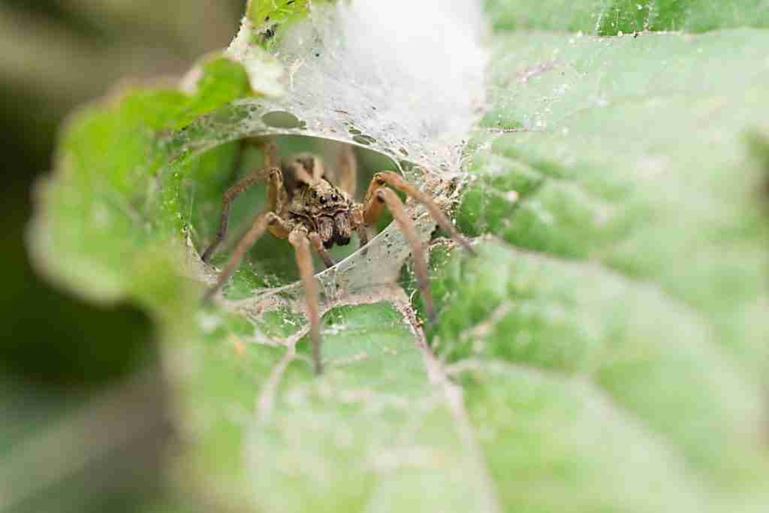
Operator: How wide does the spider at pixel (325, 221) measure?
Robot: About 2.8 cm
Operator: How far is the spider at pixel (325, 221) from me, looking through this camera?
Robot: About 11.8 cm
